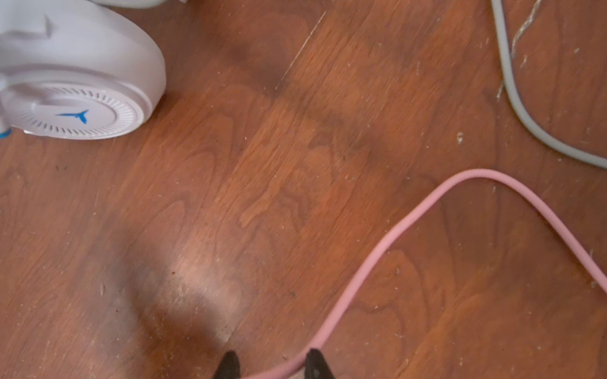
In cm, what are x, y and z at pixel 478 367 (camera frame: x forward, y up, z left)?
(16.5, -8.8, -9.1)

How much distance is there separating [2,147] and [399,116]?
313 millimetres

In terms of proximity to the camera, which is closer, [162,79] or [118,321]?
[162,79]

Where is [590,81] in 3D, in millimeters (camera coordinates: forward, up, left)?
(165, 50, -140)

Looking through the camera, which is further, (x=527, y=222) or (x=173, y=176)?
(x=173, y=176)

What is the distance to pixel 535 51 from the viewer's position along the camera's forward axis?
0.169 meters

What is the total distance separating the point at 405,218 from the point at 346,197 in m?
0.034

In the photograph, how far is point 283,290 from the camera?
0.602 ft

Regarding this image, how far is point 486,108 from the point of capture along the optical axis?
171mm

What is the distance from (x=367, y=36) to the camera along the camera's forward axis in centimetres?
18.3

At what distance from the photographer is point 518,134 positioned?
0.168 m

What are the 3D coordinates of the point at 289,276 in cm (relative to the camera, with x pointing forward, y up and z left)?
(18.3, -5.1, 1.0)

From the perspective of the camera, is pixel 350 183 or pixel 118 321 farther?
pixel 118 321

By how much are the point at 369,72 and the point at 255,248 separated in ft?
0.399

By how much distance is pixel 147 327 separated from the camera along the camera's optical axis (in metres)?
0.197

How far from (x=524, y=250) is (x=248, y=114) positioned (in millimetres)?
169

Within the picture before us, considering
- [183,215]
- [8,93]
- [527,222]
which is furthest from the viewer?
[183,215]

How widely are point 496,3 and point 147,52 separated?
0.608 ft

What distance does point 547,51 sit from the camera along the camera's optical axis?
0.169m

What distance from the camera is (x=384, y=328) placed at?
17.3 centimetres

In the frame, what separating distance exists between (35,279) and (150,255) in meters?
0.110

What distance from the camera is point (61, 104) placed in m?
0.141

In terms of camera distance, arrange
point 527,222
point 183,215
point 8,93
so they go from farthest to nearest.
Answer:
point 183,215
point 527,222
point 8,93
